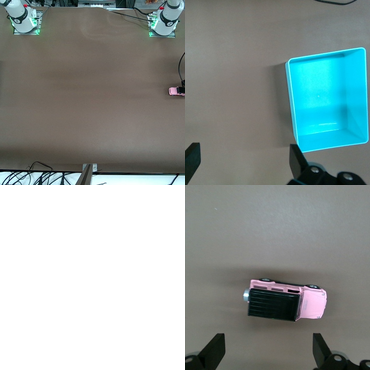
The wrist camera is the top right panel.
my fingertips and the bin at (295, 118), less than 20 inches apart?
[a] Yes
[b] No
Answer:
a
